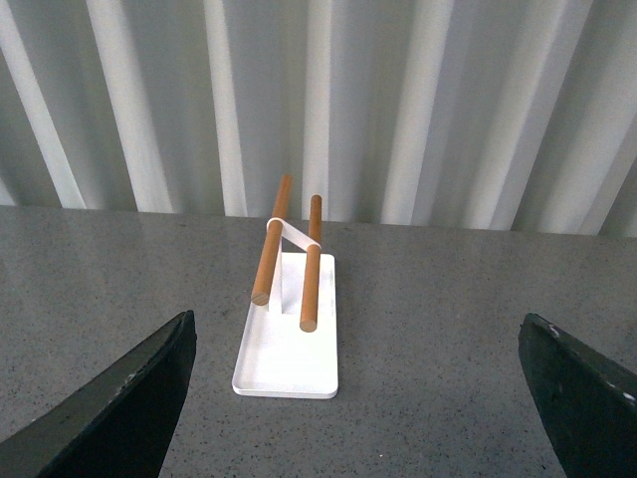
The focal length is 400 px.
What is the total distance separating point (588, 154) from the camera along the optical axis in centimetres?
64.6

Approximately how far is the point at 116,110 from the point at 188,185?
6.50 inches

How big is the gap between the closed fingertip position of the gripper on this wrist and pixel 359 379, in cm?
34.6

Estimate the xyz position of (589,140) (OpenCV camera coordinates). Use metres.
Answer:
(0.439, -0.168, 0.637)

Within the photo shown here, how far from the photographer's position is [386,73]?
0.596m

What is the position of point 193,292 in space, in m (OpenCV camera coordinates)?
(-0.168, 0.064, 0.535)

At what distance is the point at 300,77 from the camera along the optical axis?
602 millimetres

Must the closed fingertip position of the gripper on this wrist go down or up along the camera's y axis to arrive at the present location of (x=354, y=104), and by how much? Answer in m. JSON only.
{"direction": "up", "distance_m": 0.238}

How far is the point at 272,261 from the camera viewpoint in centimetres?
37.2

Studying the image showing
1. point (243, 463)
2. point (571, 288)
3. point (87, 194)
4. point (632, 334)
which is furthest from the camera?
point (87, 194)

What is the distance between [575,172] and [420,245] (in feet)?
0.963

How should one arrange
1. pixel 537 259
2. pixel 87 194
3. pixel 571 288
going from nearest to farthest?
pixel 571 288
pixel 537 259
pixel 87 194

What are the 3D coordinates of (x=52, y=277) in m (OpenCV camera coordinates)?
(-0.374, 0.045, 0.553)

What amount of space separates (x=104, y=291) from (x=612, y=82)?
0.788 meters

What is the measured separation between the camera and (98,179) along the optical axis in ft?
2.317

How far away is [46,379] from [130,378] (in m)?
0.432

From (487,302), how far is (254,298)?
35.5 centimetres

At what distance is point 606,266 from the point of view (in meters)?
0.638

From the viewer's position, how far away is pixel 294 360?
0.440 metres

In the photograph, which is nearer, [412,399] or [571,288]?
[412,399]

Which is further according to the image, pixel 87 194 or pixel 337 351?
pixel 87 194

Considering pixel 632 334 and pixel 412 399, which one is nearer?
pixel 412 399

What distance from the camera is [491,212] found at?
699 millimetres

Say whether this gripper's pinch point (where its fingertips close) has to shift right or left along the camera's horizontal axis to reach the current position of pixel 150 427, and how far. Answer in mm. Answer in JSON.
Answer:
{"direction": "left", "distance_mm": 42}

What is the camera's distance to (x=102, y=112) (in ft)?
2.125

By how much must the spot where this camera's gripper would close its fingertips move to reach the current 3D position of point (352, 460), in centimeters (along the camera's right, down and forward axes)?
(2.2, 16.9, 24.7)

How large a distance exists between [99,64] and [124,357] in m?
0.670
